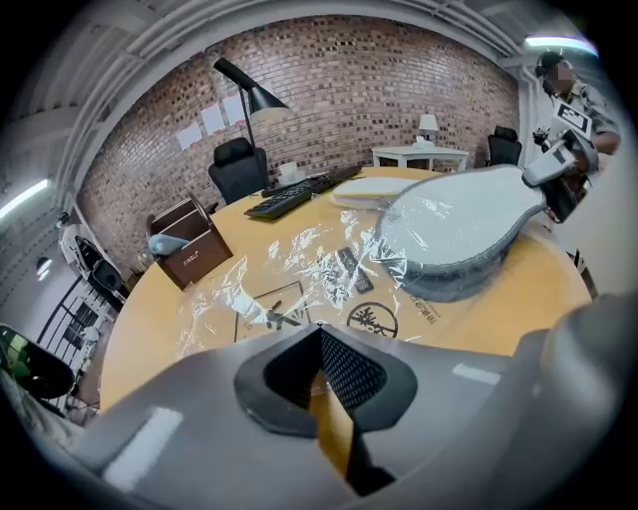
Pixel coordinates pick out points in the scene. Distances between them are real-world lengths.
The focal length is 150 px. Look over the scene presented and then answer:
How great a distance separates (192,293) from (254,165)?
1319mm

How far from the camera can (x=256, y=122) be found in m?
1.14

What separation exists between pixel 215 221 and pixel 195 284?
1.108 ft

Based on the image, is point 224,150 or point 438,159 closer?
point 224,150

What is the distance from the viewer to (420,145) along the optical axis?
1039 millimetres

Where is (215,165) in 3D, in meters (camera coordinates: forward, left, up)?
(1.038, 0.872, 0.751)

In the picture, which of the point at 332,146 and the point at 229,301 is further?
the point at 332,146

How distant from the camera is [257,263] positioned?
0.20m

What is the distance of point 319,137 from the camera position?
131.4 centimetres

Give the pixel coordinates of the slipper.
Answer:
(464,223)

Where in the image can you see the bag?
(289, 284)

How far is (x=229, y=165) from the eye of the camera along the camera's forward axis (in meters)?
1.08

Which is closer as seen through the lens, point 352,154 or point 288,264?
point 288,264

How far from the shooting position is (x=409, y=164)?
1507 millimetres

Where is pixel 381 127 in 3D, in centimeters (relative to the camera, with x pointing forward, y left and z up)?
(126.9, -68.6, 135.1)

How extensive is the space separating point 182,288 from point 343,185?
354 mm

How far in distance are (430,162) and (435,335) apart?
217.0 cm

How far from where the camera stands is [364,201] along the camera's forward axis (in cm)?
24.6

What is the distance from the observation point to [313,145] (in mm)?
1358
